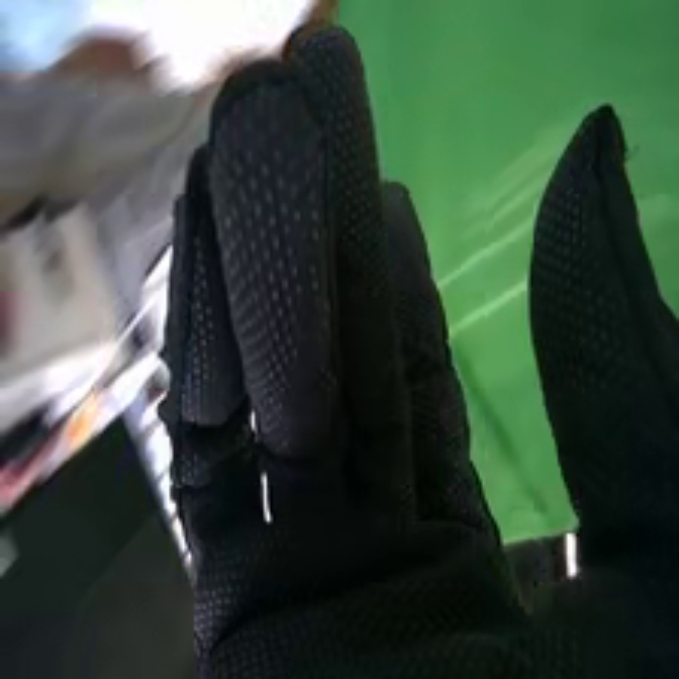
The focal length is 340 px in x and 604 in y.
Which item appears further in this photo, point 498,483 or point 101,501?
point 498,483

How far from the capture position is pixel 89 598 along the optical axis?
26.08 inches

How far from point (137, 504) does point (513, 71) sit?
1.168m

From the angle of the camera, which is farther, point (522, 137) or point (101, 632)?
point (522, 137)

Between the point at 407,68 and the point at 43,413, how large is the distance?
113.4cm

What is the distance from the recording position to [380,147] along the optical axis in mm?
1252

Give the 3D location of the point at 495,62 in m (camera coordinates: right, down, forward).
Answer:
(0.449, -0.455, 1.000)

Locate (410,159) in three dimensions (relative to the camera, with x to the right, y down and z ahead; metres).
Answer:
(0.238, -0.352, 1.203)

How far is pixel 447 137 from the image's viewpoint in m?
1.124

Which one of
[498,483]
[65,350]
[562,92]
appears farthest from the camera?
[498,483]

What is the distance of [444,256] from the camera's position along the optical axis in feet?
3.966

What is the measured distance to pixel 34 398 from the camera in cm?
64.7

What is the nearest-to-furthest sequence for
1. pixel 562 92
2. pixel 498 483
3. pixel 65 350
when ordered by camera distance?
pixel 65 350
pixel 562 92
pixel 498 483

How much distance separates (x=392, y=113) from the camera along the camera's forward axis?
1208 mm

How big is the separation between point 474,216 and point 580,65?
0.353m

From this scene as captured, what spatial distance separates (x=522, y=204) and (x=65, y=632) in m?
1.269

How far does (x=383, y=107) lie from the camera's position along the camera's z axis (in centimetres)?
121.9

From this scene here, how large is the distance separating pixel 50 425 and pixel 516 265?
1.292m

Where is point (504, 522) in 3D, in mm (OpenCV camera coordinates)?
(617, 399, 1299)

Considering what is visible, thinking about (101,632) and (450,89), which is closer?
(101,632)

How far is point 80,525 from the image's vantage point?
0.673 m

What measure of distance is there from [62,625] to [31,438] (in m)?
0.240

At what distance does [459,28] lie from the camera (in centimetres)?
103.7
